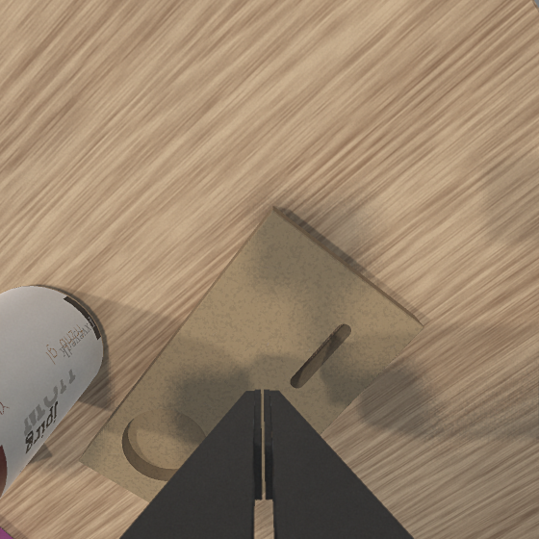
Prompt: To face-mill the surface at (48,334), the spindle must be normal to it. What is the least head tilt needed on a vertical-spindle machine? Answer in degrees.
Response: 90

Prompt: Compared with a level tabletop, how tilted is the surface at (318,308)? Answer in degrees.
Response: 0

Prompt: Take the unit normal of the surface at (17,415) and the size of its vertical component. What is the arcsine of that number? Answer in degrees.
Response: 0

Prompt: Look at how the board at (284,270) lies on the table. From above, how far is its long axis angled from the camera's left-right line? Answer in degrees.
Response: 52

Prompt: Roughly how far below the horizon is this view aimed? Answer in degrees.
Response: 73

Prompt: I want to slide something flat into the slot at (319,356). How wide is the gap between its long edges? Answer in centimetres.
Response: 0.6

